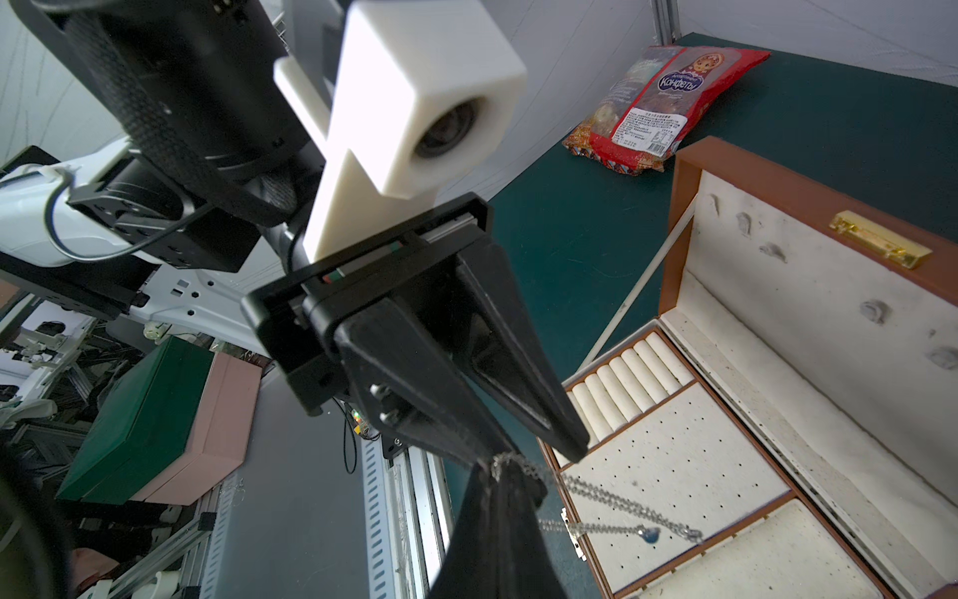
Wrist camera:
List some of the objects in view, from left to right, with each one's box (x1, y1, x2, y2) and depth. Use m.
1. green box: [57, 337, 214, 505]; 0.570 m
2. pink box: [132, 353, 261, 505]; 0.648 m
3. brown jewelry box: [542, 138, 958, 599]; 0.263 m
4. red snack bag: [562, 46, 770, 175]; 0.525 m

